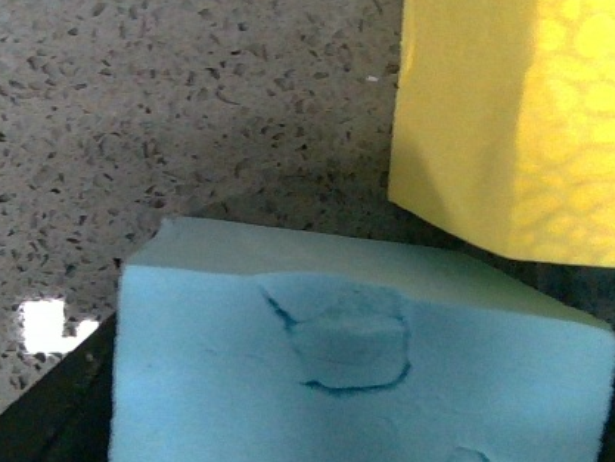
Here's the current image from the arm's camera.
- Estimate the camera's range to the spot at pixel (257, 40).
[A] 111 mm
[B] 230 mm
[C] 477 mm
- A
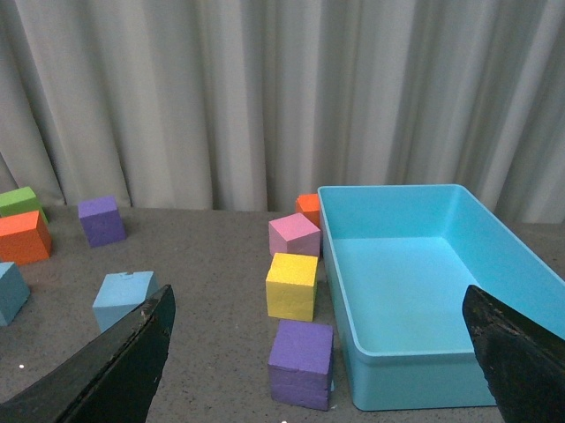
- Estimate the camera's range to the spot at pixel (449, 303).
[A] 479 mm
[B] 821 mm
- A
